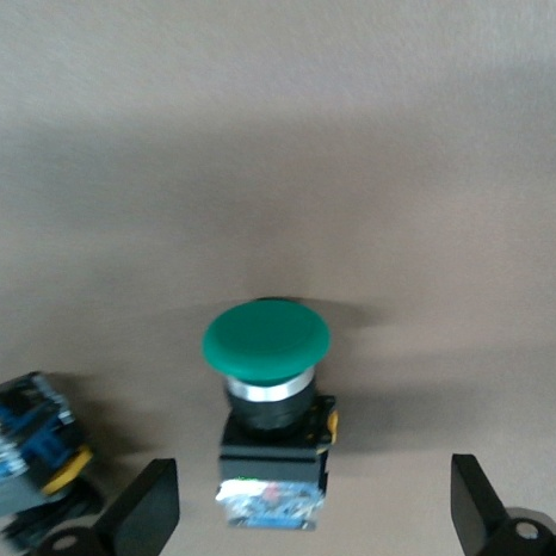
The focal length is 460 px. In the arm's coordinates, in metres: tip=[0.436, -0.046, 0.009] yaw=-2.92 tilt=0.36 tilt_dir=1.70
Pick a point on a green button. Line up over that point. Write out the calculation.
Green button: pixel (267, 407)
Going straight down, the gripper lands at: (317, 466)
Gap right in the image ≈ -0.013 m
Gap up in the image ≈ 0.034 m
Image right, in the arm's axes = (cos(yaw), sin(yaw)) = (cos(-2.92), sin(-2.92)) = (-0.976, -0.220)
Image up, in the arm's axes = (-sin(yaw), cos(yaw)) = (0.220, -0.976)
Move = gap right × image right + gap up × image up = -0.013 × (-0.976, -0.220) + 0.034 × (0.220, -0.976) = (0.020, -0.030) m
Target = tip + move = (0.436, -0.046) + (0.020, -0.030) = (0.456, -0.076) m
Length of the move = √(0.020² + (-0.030)²) = 0.036 m
Lined up to begin with (within 0.02 m)? 0.036 ≥ 0.02, so no
